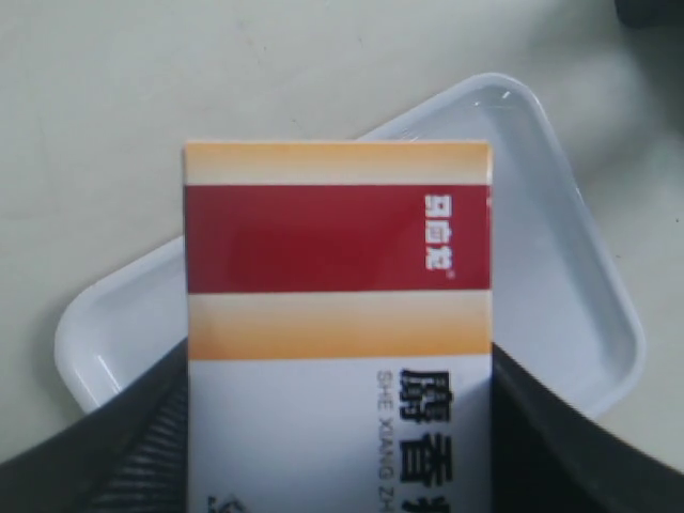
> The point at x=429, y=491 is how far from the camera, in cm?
roughly 9.8 centimetres
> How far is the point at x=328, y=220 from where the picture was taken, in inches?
roughly 3.8 inches
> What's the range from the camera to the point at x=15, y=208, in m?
roughly 0.232 metres
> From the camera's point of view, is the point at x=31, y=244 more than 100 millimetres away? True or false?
true
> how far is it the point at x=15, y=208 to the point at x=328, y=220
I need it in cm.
roughly 19.4 centimetres
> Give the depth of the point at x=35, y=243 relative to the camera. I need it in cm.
roughly 23.5 centimetres
